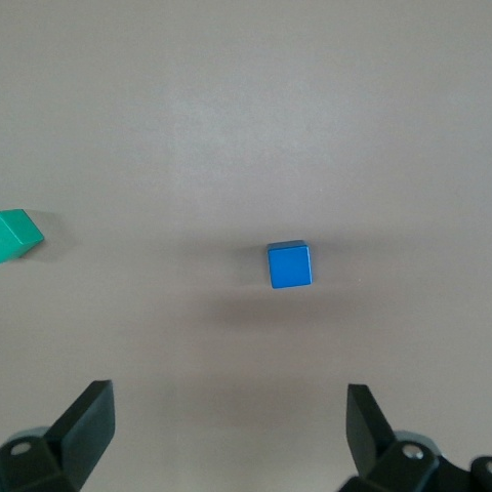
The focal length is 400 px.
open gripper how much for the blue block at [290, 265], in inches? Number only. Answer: 1.9
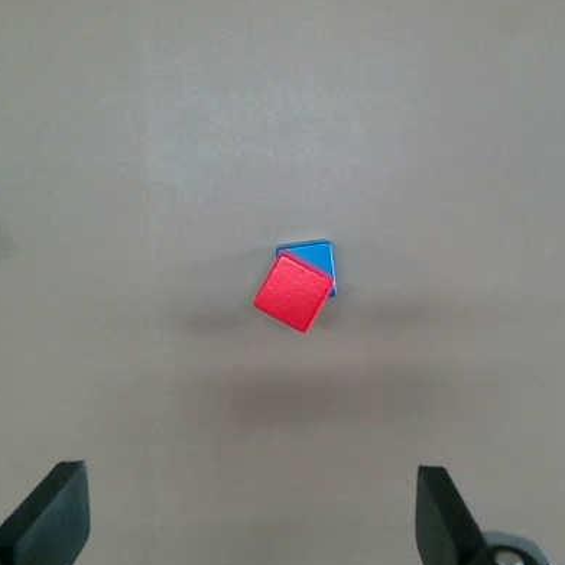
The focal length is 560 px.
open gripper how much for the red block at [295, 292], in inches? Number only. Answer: 2.0
